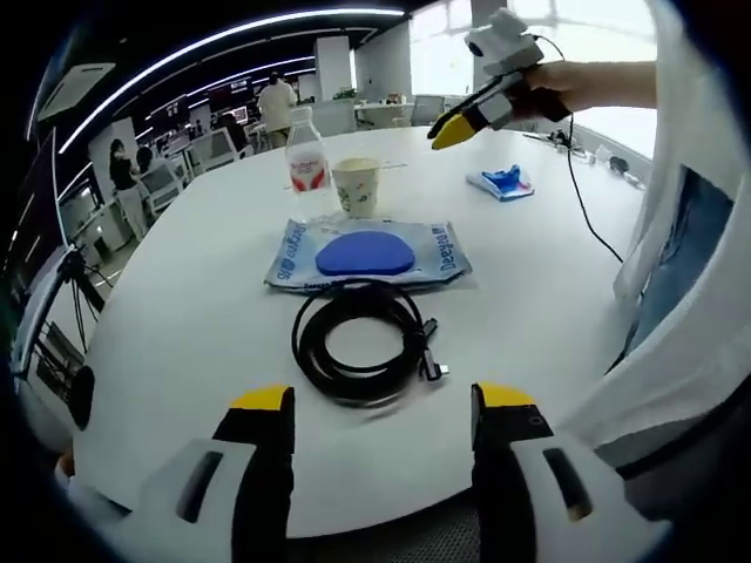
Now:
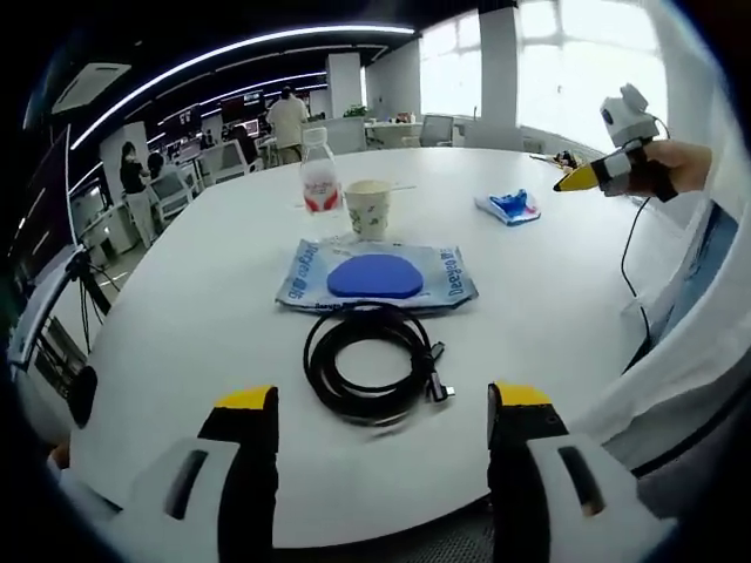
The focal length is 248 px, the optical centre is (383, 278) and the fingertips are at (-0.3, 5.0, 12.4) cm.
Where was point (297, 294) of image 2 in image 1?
[286, 275]
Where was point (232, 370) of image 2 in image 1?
[223, 357]
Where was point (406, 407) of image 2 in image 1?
[399, 387]
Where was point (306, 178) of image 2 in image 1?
[292, 158]
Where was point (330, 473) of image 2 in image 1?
[323, 460]
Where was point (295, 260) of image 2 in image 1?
[283, 241]
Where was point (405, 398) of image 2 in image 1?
[398, 377]
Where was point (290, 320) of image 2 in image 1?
[279, 302]
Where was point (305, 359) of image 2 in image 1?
[294, 341]
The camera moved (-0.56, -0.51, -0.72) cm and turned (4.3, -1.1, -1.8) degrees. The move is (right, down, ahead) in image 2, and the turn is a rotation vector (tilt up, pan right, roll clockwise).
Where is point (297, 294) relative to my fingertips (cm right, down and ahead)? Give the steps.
Same point in image 1: (286, 275)
Lens distortion: small
With the camera's turn undone = (286, 275) rotated by (-4.3, 1.1, 1.8) degrees = (291, 291)
Shift in x = 291 - 297 = -6 px, too small to triangulate
Estimated depth ≈ 27.1 cm
Right of the camera ≈ -9.8 cm
Down from the camera ≈ 1.8 cm
Offset = (right, down, depth) - fingertips = (-9.8, 1.8, 27.1) - (-0.3, 5.0, 12.4) = (-9.5, -3.2, 14.7) cm
Between the fingers? no
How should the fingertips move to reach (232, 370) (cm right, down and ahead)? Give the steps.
Same point in image 1: (223, 357)
Lens distortion: too large to triangulate
Estimated depth ≈ 20.1 cm
Right of the camera ≈ -14.9 cm
Down from the camera ≈ 9.1 cm
Offset = (right, down, depth) - fingertips = (-14.9, 9.1, 20.1) - (-0.3, 5.0, 12.4) = (-14.6, 4.1, 7.7) cm
Between the fingers? no
